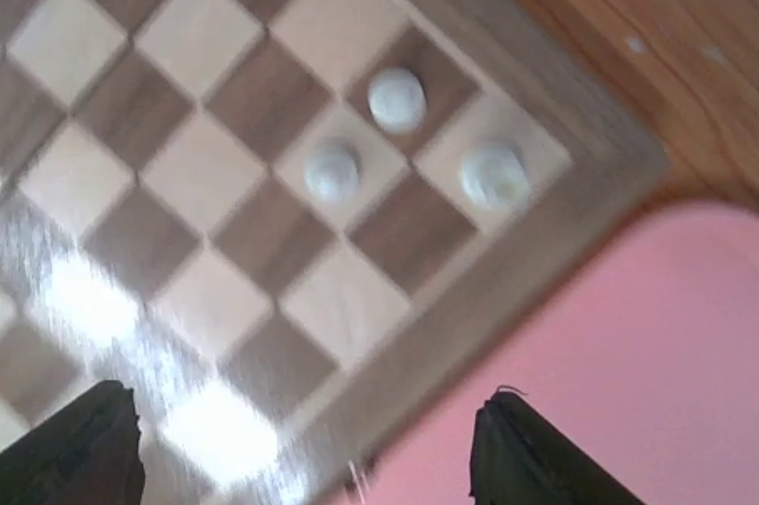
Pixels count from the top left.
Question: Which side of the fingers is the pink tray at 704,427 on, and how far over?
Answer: My estimate is 13.3 centimetres to the right.

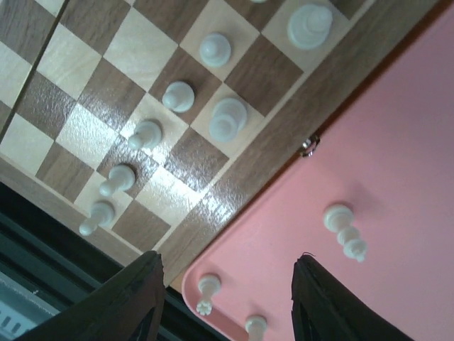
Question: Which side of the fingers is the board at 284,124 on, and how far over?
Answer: My estimate is 2.9 centimetres to the right.

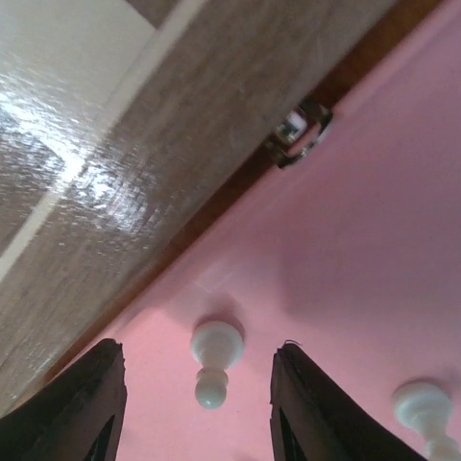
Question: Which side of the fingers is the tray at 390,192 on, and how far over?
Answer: My estimate is 4.5 centimetres to the right.

